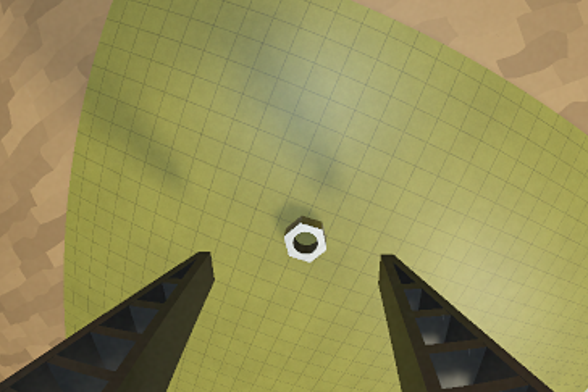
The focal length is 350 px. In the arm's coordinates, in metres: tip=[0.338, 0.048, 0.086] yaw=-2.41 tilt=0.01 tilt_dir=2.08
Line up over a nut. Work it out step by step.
Nut: pixel (306, 249)
Spot straight below the gripper: (300, 232)
Gap right in the image ≈ 0.002 m
Gap up in the image ≈ -0.006 m
Image right, in the arm's axes = (cos(yaw), sin(yaw)) = (cos(-2.41), sin(-2.41)) = (-0.744, -0.668)
Image up, in the arm's axes = (-sin(yaw), cos(yaw)) = (0.668, -0.744)
Move = gap right × image right + gap up × image up = 0.002 × (-0.744, -0.668) + (-0.006) × (0.668, -0.744) = (-0.005, 0.003) m
Goal = tip + move = (0.338, 0.048) + (-0.005, 0.003) = (0.333, 0.051) m
Distance to move = √((-0.005)² + 0.003²) = 0.006 m
Already lined up (within 0.02 m)? 0.006 < 0.02, so yes
